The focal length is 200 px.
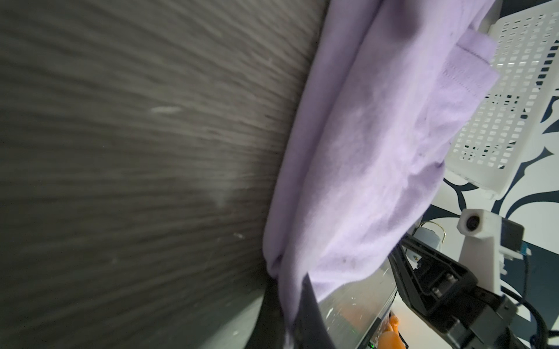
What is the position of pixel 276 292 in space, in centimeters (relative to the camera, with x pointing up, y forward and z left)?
(-4.4, 7.4, 0.4)

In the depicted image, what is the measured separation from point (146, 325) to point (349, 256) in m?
0.10

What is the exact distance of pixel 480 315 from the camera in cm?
17.7

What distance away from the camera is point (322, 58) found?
0.200ft

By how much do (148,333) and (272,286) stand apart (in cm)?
4.0

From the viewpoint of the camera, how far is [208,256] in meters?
0.06

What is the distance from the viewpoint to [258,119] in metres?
0.06

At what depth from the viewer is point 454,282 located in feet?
0.66

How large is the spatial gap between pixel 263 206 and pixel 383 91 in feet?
0.18

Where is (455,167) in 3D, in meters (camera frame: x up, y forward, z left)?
(-0.002, 0.398, -0.343)

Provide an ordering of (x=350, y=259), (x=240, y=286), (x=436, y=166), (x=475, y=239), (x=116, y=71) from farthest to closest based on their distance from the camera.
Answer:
(x=475, y=239) → (x=436, y=166) → (x=350, y=259) → (x=240, y=286) → (x=116, y=71)

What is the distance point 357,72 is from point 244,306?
0.10m

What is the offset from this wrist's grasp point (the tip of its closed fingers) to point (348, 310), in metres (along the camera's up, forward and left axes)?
(-0.113, 0.145, -0.076)

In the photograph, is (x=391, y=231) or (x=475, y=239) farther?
(x=475, y=239)

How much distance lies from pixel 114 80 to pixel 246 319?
0.327ft

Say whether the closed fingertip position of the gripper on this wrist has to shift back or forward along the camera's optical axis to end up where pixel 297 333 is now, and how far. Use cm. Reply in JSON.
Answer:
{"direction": "back", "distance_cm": 3.4}

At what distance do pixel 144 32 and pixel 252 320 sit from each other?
0.11 meters

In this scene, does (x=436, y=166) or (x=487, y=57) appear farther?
(x=436, y=166)

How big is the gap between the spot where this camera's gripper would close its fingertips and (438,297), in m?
0.20

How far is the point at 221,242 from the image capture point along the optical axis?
0.07m

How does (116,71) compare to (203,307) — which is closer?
(116,71)

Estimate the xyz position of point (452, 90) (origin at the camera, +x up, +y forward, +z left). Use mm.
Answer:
(51, 138, -117)

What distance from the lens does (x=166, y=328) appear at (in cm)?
6.2

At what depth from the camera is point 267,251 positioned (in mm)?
81

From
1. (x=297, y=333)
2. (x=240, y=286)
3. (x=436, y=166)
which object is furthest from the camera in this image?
(x=436, y=166)

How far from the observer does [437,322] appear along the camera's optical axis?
0.627ft

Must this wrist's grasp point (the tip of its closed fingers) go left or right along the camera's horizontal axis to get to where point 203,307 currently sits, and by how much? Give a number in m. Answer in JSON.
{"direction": "left", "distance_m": 0.029}
